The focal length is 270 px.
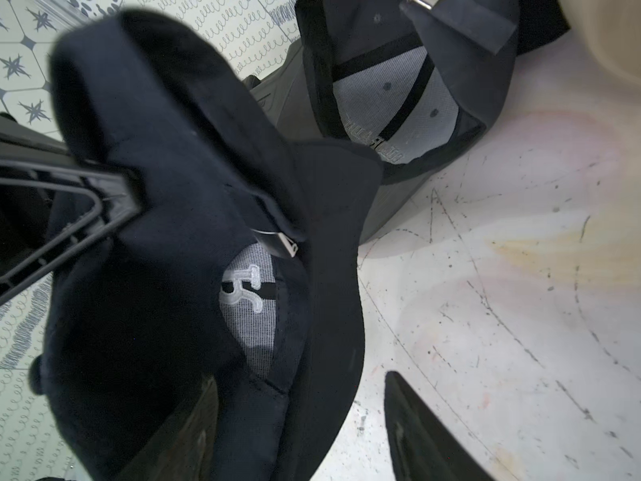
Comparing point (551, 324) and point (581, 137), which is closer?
point (551, 324)

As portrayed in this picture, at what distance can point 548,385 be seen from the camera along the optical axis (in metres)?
0.181

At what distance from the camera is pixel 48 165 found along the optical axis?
83mm

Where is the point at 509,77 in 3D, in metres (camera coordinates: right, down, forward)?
(0.126, -0.103, 0.191)

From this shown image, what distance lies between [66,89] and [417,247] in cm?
25.0

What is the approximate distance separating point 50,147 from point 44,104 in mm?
686

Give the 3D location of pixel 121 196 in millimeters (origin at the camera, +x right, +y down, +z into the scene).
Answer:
(-74, -15, 93)

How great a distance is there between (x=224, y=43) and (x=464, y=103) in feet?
1.803

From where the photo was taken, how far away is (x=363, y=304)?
0.269 m

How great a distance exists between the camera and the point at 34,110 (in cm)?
50.2

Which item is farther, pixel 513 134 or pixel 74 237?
pixel 513 134

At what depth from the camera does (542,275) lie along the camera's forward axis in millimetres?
199

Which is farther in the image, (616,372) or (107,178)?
(616,372)

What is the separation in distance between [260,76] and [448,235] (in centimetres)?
55.0

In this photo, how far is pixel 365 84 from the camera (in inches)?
12.47

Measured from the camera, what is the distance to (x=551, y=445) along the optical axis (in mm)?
172

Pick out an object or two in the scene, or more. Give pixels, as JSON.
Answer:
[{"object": "cap", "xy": [173, 166]}]

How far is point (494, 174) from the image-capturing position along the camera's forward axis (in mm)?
237
